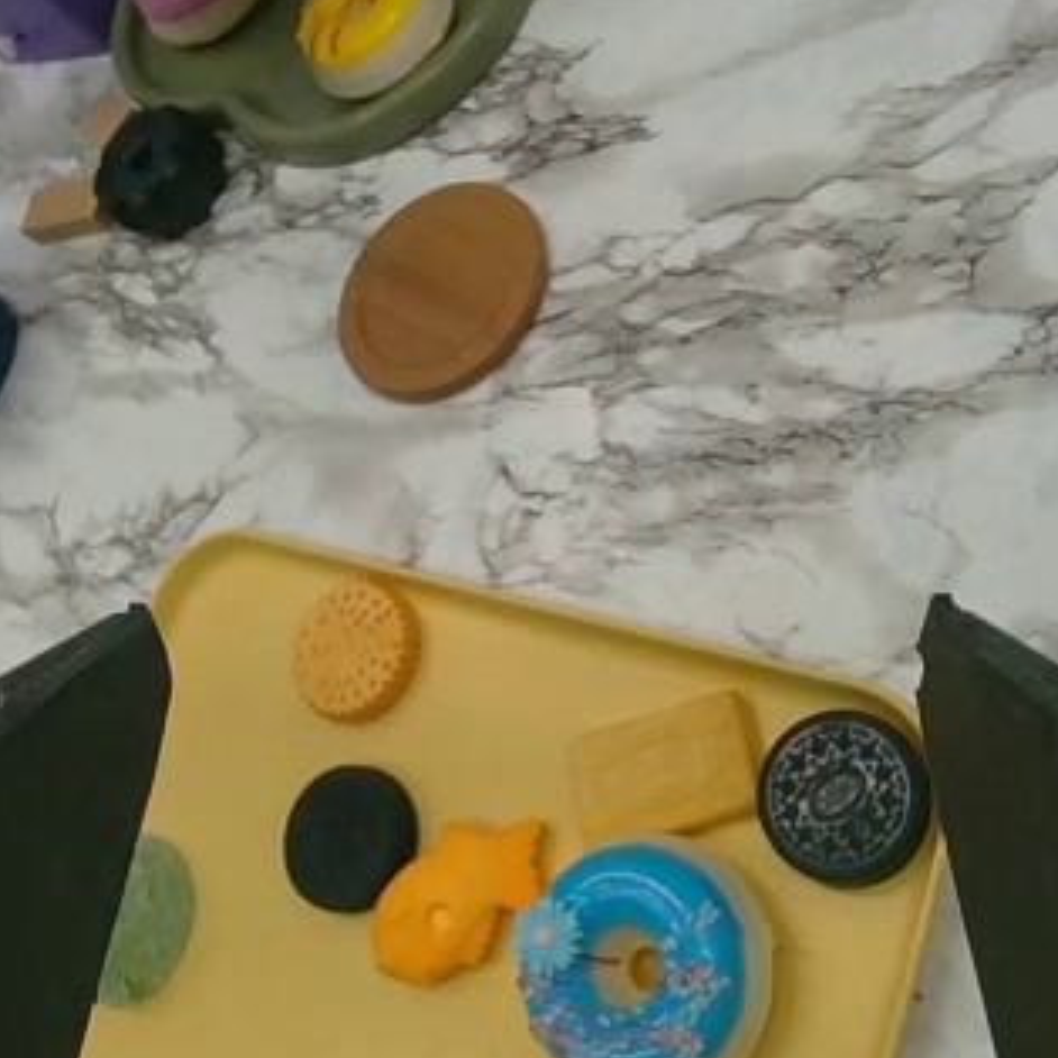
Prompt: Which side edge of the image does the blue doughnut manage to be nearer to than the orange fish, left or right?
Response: Right.

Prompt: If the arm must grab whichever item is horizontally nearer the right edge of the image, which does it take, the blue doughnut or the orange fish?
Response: The blue doughnut.

